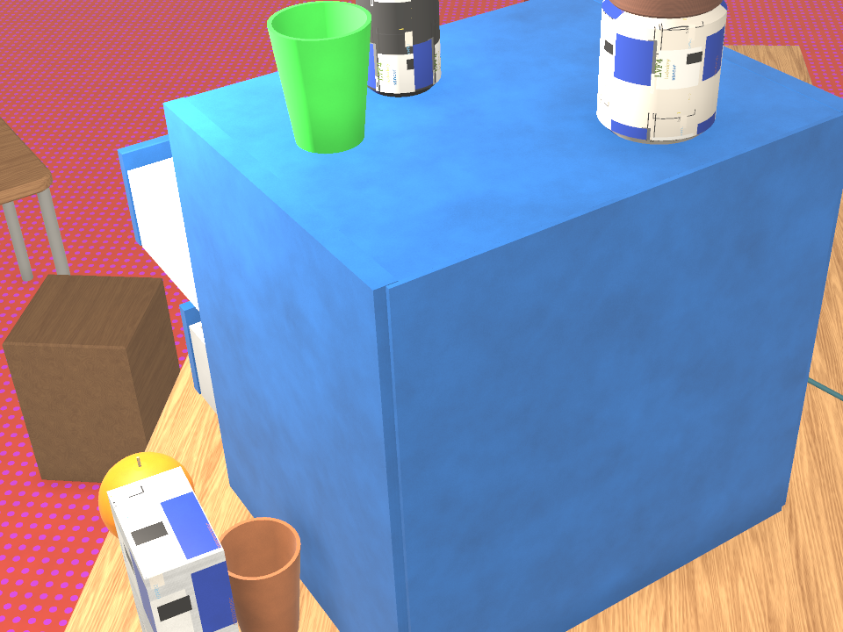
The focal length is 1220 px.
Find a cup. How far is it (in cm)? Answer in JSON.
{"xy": [323, 72], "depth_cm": 79.3}
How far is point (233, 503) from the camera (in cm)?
111.4
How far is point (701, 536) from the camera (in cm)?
102.5
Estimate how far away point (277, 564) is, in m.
0.986
